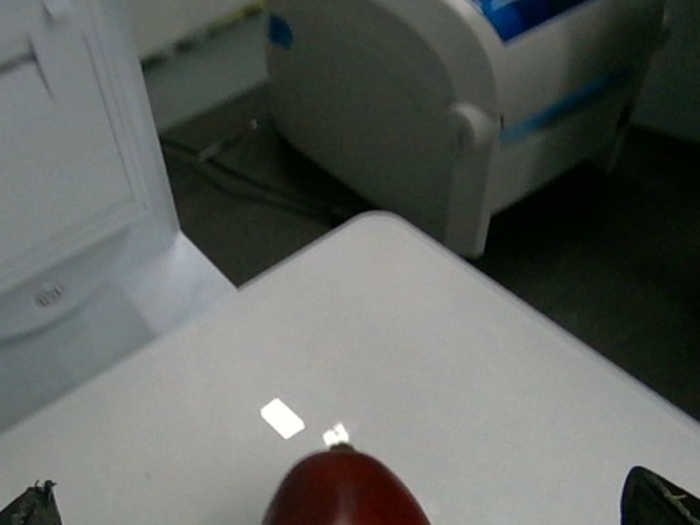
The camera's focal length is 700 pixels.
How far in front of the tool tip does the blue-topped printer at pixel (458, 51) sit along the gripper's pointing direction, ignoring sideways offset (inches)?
12.1 in
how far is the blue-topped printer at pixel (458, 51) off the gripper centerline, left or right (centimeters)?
right by 8.9 cm
